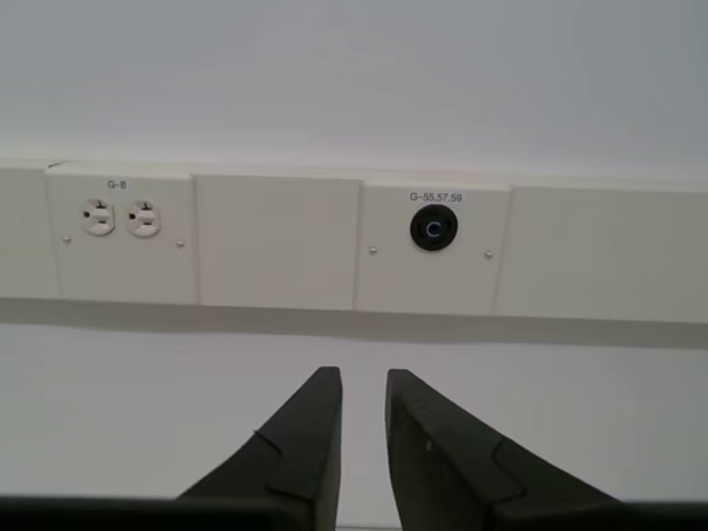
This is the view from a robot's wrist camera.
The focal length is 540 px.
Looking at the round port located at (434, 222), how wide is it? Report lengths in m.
0.041
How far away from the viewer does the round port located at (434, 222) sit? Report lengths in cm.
46.0
